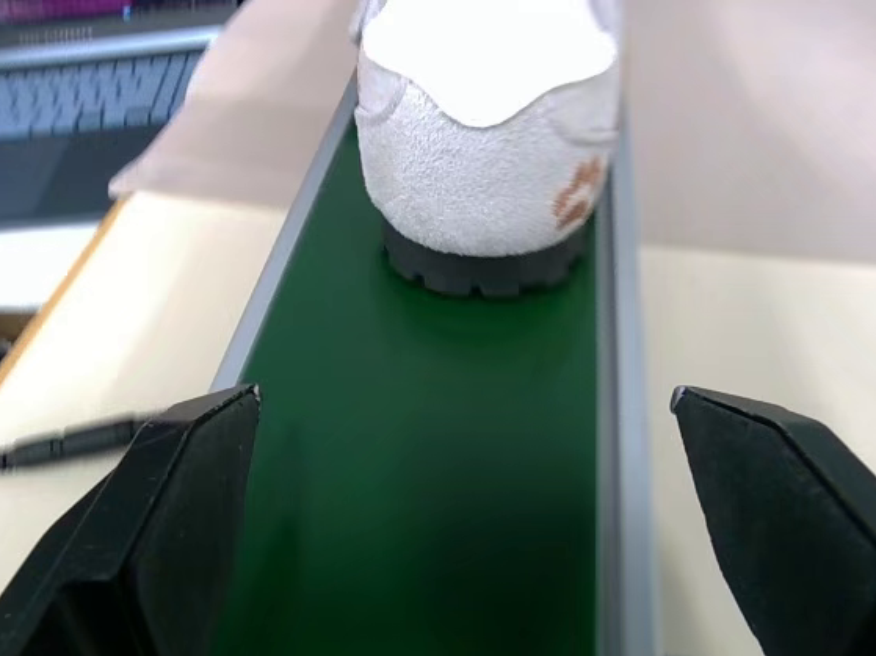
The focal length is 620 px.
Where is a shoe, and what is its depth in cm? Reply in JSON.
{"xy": [489, 108], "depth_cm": 12.2}
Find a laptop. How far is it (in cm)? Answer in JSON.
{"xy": [44, 93], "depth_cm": 49.2}
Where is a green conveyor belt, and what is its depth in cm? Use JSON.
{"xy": [416, 575], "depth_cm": 11.0}
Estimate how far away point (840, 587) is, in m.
0.07
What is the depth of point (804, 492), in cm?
7.1
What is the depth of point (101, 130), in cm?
47.0
